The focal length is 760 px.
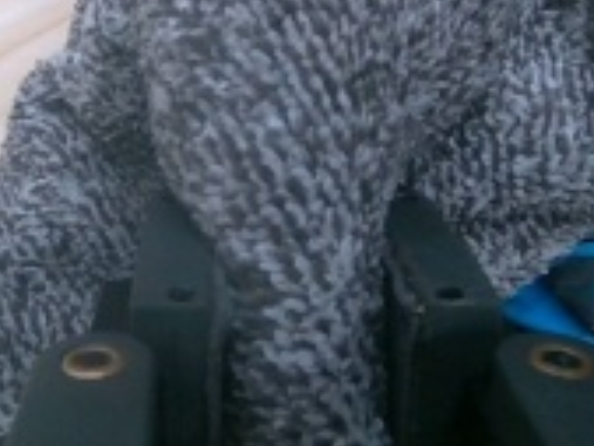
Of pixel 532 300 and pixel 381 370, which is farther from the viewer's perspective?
pixel 532 300

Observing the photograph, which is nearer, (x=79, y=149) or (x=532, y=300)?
(x=79, y=149)

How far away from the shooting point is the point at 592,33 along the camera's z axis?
0.10 meters

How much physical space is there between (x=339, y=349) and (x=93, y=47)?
1.84 inches

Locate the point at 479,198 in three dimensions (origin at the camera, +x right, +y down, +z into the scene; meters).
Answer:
(0.023, -0.003, 0.099)

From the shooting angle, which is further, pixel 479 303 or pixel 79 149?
pixel 79 149

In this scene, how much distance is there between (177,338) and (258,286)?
11 mm

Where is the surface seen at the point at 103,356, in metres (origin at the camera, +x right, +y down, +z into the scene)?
(-0.018, 0.012, 0.069)

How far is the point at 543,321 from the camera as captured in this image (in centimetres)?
13.5

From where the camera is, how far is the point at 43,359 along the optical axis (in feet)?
0.22

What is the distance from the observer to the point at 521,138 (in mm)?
96

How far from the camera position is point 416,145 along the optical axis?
0.303 feet

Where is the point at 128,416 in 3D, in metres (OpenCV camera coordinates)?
(-0.014, 0.016, 0.061)

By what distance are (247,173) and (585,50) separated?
0.05 metres

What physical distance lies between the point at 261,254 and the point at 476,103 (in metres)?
0.04

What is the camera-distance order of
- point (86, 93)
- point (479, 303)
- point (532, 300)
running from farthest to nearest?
point (532, 300) > point (86, 93) > point (479, 303)

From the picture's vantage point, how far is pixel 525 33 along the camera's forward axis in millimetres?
96

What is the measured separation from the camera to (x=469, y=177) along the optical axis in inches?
3.88

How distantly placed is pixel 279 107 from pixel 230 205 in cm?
1.1

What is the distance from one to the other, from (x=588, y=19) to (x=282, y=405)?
59 millimetres

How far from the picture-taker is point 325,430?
79 millimetres

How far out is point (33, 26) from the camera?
6.56 inches

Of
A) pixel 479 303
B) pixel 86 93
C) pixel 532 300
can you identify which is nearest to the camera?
pixel 479 303
